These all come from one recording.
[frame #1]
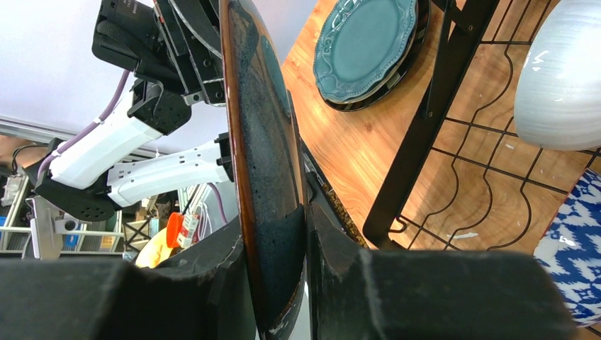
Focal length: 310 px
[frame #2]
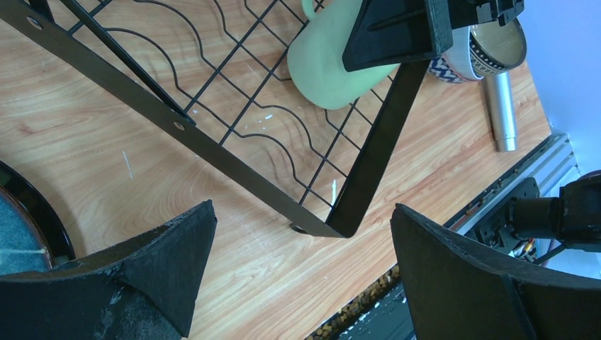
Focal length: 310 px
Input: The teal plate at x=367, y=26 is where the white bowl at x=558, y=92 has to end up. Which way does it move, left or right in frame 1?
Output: left
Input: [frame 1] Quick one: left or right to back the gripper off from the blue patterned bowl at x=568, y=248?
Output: left
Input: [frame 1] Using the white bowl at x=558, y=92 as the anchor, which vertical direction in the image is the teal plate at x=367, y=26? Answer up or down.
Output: up
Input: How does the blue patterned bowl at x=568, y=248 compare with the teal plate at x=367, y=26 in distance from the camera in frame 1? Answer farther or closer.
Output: closer
